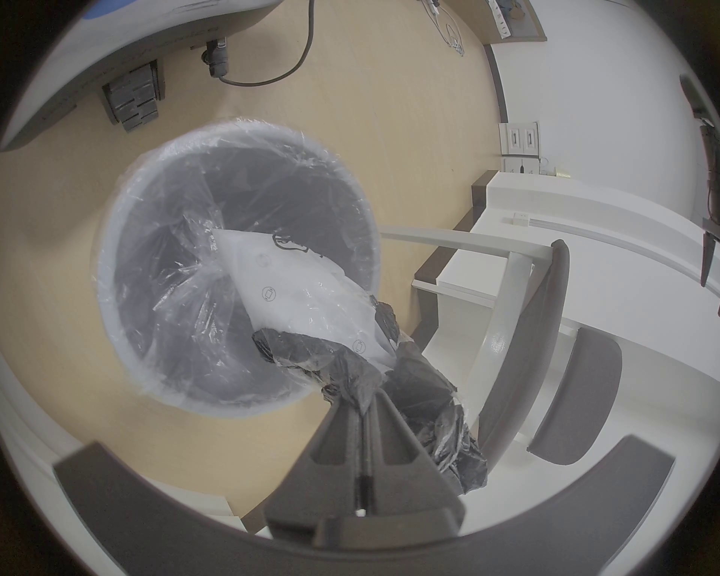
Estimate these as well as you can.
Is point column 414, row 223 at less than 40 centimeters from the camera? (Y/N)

N

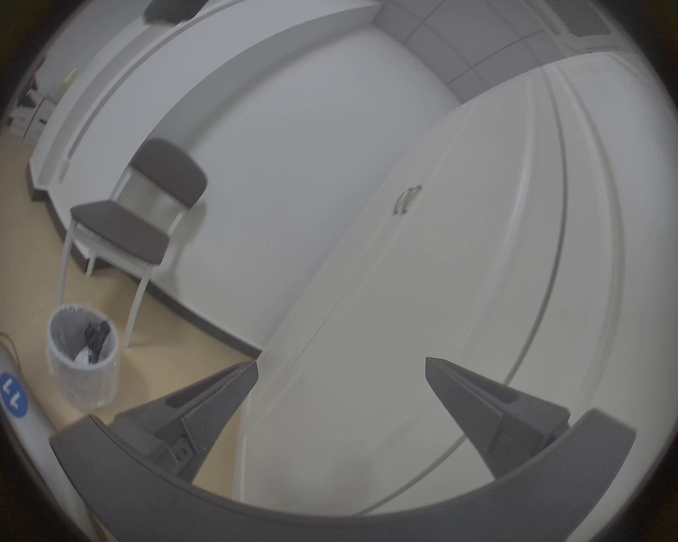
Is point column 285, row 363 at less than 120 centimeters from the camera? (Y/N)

Y

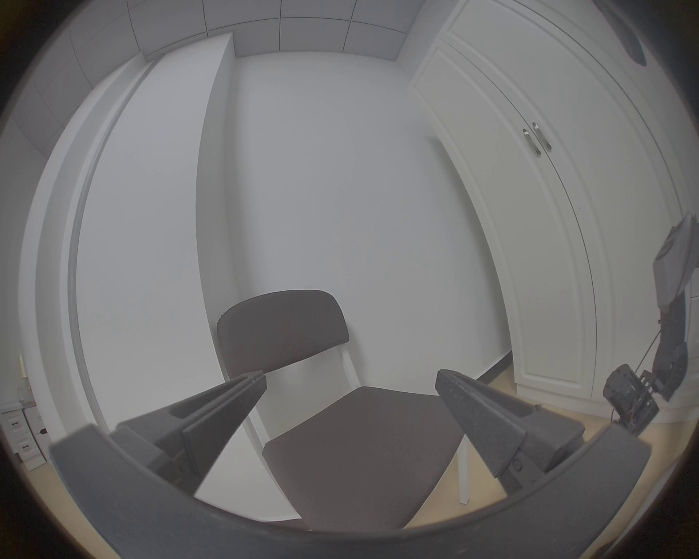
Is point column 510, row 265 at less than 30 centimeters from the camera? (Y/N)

N

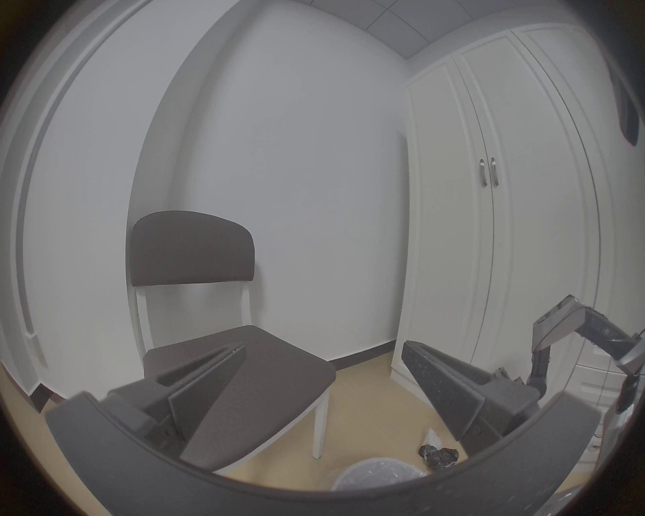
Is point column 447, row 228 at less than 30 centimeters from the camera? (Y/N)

N

